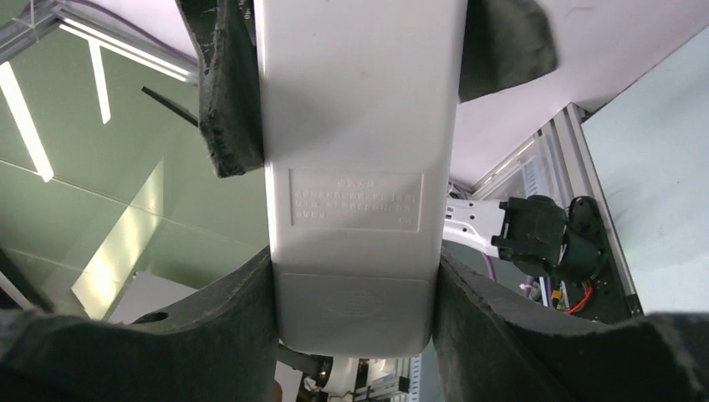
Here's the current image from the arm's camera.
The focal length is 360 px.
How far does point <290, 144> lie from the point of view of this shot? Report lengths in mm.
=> Roughly 96 millimeters.
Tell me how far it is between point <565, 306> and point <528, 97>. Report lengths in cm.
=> The distance is about 37.0 centimeters.
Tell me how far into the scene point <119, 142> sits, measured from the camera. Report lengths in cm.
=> The depth is 102.2 centimeters.
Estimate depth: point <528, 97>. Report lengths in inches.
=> Roughly 25.5 inches from the viewpoint.
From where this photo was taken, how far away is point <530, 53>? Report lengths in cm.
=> It's about 8.5 centimeters away.
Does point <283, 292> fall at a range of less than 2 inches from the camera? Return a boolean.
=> false
